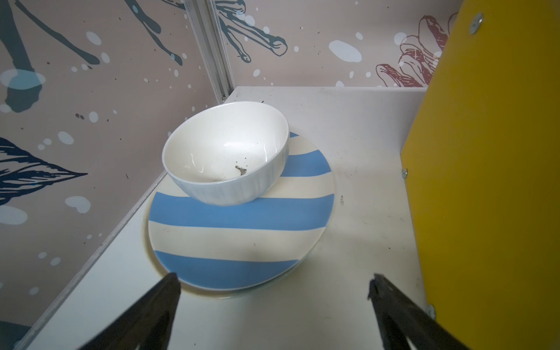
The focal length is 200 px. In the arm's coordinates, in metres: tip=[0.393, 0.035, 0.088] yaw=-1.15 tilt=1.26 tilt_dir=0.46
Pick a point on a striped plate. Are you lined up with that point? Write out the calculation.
Striped plate: pixel (226, 248)
Spot straight below the gripper: (288, 319)
Offset right in the picture ≈ -0.054 m
Offset up in the picture ≈ 0.050 m
Picture right, in the arm's axes = (cos(yaw), sin(yaw)) = (cos(-1.15), sin(-1.15)) = (0.408, -0.913)
Picture up, in the arm's axes = (-sin(yaw), cos(yaw)) = (0.913, 0.408)
Move = offset right × picture right + offset up × picture up = -0.054 × (0.408, -0.913) + 0.050 × (0.913, 0.408) = (0.024, 0.070) m
Target = tip + move = (0.393, 0.035) + (0.024, 0.070) = (0.417, 0.105) m
Distance to move = √(0.024² + 0.070²) = 0.074 m
Lined up (within 0.02 m)? 0.074 ≥ 0.02, so no
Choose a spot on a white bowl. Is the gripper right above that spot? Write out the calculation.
White bowl: pixel (234, 137)
Spot straight below the gripper: (288, 319)
Offset right in the picture ≈ -0.055 m
Offset up in the picture ≈ 0.163 m
Picture right, in the arm's axes = (cos(yaw), sin(yaw)) = (cos(-1.15), sin(-1.15)) = (0.408, -0.913)
Picture up, in the arm's axes = (-sin(yaw), cos(yaw)) = (0.913, 0.408)
Move = offset right × picture right + offset up × picture up = -0.055 × (0.408, -0.913) + 0.163 × (0.913, 0.408) = (0.126, 0.117) m
Target = tip + move = (0.393, 0.035) + (0.126, 0.117) = (0.519, 0.152) m
Distance to move = √(0.126² + 0.117²) = 0.172 m
Lined up (within 0.02 m)? 0.172 ≥ 0.02, so no
